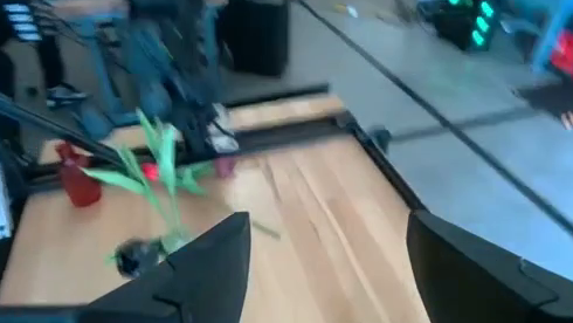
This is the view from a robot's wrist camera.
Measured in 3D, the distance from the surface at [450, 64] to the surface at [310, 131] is 2.77 metres.
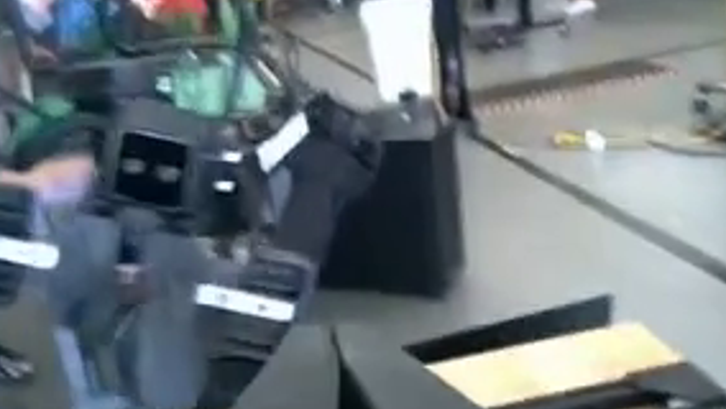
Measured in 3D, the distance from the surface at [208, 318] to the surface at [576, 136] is 4.24 metres.
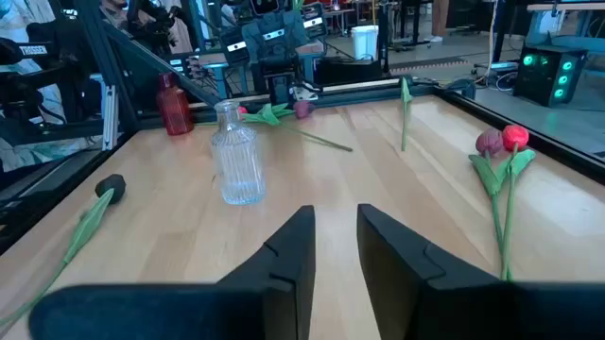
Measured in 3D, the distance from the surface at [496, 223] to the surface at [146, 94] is 0.75 metres.
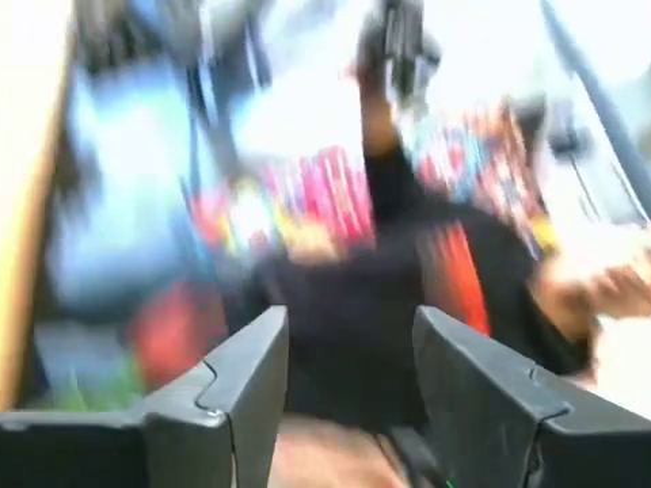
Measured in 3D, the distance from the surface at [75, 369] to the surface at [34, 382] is 0.06 metres.
